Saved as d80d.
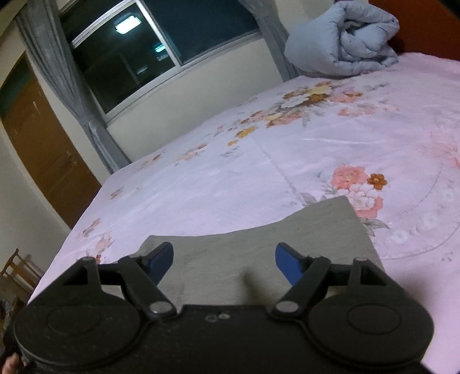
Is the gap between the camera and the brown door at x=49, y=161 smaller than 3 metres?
Yes.

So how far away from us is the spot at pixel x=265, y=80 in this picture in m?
1.590 metres.

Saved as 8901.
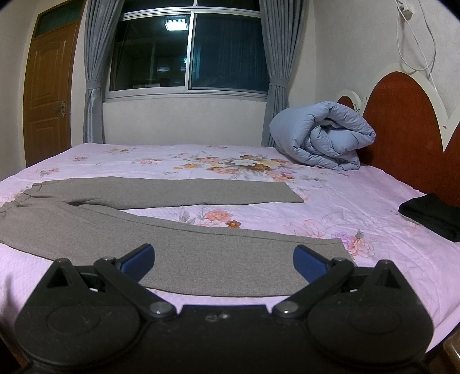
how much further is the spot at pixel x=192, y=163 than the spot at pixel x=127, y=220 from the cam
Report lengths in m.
0.498 metres.

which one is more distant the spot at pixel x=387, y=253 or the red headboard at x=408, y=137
The red headboard at x=408, y=137.

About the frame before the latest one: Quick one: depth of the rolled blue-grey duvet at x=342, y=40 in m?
0.591 metres.

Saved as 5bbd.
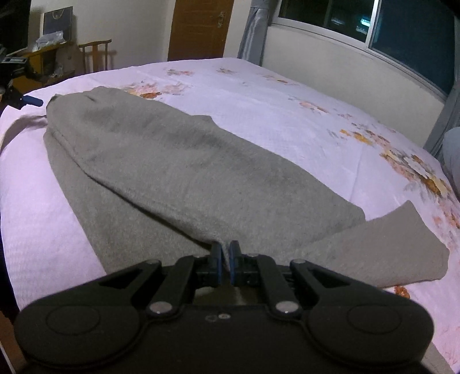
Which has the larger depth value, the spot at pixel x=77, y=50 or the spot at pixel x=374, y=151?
The spot at pixel x=77, y=50.

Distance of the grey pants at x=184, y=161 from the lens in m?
0.226 metres.

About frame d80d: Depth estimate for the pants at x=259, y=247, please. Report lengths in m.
0.263 metres.

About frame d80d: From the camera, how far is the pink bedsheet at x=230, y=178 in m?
0.463 metres.

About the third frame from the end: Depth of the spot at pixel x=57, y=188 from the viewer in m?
1.842 metres.

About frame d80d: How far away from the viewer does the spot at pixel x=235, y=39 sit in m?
1.451 metres.

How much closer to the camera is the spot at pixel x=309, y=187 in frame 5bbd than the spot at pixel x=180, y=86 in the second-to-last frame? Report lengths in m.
1.557 metres.

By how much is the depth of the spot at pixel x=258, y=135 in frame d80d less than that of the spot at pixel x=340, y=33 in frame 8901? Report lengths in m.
0.603 metres.

